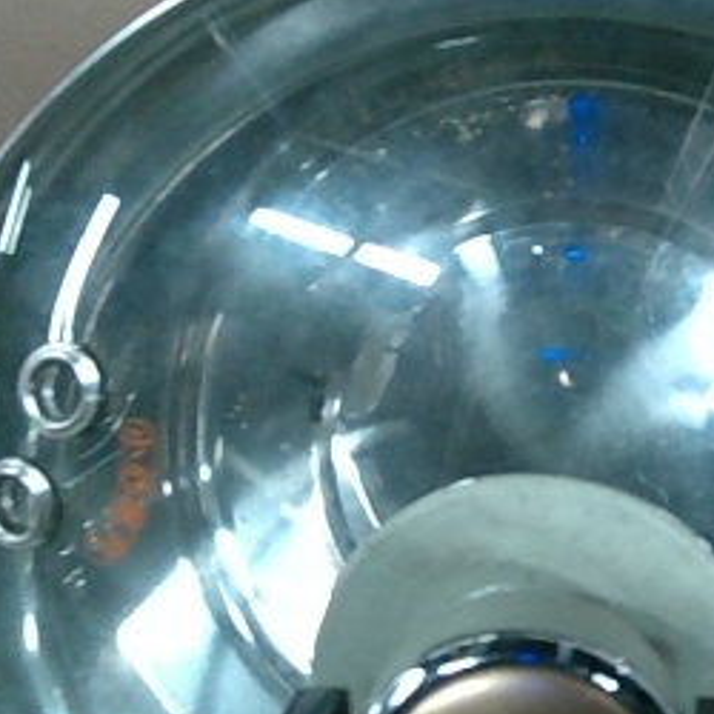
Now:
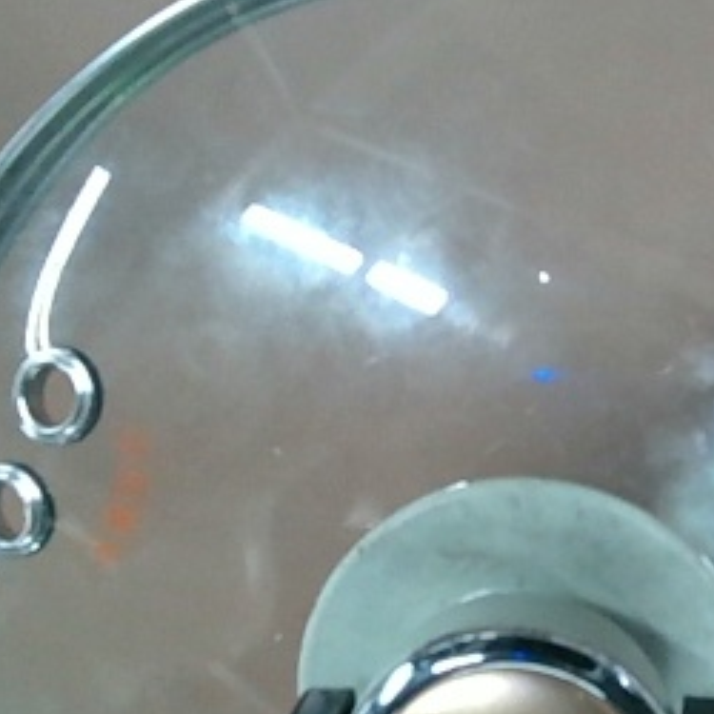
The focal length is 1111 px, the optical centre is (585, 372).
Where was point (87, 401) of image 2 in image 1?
moved
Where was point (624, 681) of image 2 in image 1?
moved
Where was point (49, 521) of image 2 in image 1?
moved
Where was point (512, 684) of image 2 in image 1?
moved
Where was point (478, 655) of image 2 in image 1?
moved
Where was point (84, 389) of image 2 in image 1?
moved
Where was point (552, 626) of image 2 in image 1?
moved
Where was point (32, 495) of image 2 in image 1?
moved
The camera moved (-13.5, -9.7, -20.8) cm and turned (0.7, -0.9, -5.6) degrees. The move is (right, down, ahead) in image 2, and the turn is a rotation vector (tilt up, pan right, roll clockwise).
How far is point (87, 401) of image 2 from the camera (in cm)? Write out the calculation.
Same point in image 1: it moved, so can't triangulate
Depth ~ 20.7 cm
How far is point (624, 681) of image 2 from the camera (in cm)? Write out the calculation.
Same point in image 1: it moved, so can't triangulate
Depth ~ 15.3 cm
